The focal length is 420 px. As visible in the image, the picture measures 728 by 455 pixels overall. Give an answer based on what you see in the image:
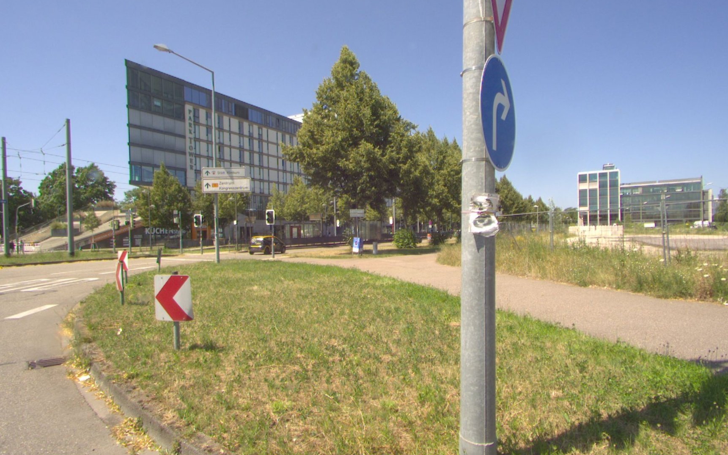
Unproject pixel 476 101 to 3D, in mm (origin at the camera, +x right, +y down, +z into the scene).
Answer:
(612, -665, 2311)

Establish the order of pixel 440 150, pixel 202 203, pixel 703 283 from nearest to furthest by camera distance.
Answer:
pixel 703 283
pixel 440 150
pixel 202 203

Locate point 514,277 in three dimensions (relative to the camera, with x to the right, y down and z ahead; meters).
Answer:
(4.66, 1.47, 13.01)

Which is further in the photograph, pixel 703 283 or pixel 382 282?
pixel 382 282

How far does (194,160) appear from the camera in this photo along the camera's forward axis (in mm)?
76929

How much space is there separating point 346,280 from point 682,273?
7.80 metres

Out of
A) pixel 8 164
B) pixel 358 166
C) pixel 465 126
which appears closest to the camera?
pixel 465 126

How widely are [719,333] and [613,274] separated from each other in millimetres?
4501

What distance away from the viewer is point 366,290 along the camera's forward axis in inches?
387

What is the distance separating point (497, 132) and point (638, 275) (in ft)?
29.1

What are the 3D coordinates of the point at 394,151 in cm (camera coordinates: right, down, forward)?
(206, -498, 2862)

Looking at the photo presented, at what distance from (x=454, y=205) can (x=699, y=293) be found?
3811 cm

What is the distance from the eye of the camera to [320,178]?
28809mm

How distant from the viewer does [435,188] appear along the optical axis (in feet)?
129

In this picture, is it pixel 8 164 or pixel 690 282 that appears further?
pixel 8 164

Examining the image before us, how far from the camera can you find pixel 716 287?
788 cm

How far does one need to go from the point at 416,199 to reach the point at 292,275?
102ft

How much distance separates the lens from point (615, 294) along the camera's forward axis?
921 centimetres

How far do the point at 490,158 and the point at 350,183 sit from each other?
26.1 meters

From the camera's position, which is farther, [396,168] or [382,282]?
[396,168]

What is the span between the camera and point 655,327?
6242mm

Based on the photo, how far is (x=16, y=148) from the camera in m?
26.1

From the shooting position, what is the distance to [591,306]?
7982 mm
